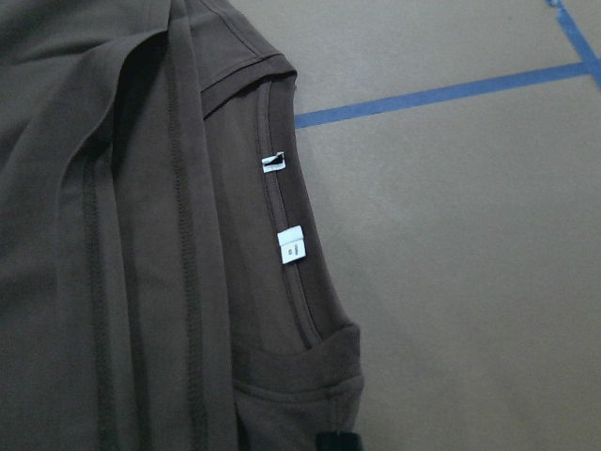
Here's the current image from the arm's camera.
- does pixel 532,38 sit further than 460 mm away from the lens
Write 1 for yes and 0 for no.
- 0
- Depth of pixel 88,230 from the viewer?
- roughly 22 cm
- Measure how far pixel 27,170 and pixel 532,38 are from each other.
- roughly 32 cm
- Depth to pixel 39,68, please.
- roughly 26 cm
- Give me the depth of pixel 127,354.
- roughly 20 cm
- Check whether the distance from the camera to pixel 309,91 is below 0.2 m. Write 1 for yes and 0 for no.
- 0
